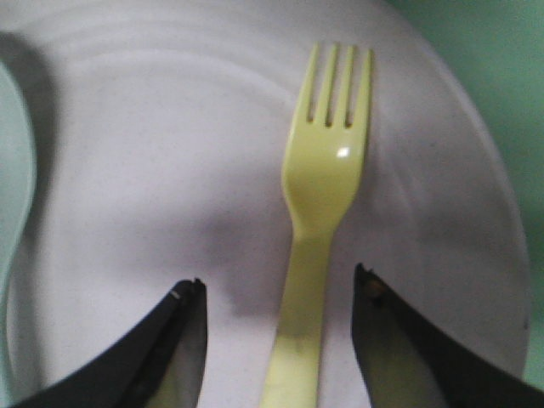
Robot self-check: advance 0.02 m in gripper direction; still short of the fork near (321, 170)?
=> Yes
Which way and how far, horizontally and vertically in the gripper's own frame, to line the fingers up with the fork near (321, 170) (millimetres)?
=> In the gripper frame, pointing the fingers straight at the fork near (321, 170) calls for a shift of 14 mm to the right and 31 mm up.
